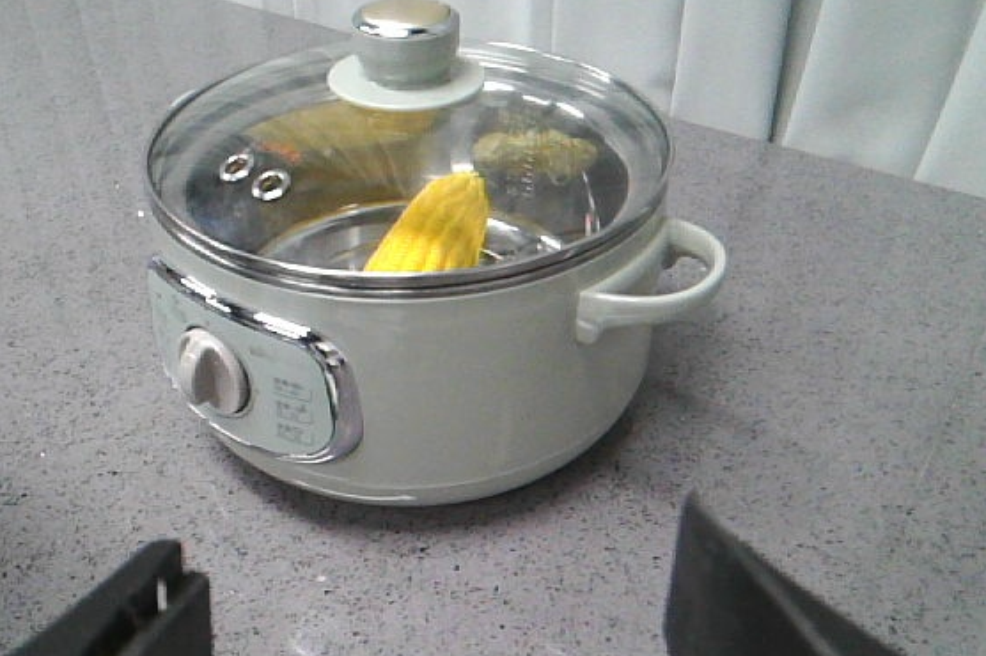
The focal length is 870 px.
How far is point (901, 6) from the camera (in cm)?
60.1
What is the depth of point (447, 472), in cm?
37.3
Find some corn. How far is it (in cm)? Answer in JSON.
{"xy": [435, 234], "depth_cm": 43.5}
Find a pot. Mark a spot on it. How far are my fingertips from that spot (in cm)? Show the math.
Where the fingertips would meet: at (438, 596), depth ~ 11.7 cm
Pot: at (408, 387), depth ~ 34.1 cm
Ahead = object depth - fingertip depth = 34.1 - 11.7 = 22.4 cm
Right of the fingertips ~ -0.6 cm
Down from the fingertips ~ -2.0 cm
Distance = sqrt(ahead**2 + right**2 + down**2) = sqrt(22.4**2 + (-0.6)**2 + (-2.0)**2) = 22.5 cm
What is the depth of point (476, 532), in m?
0.403
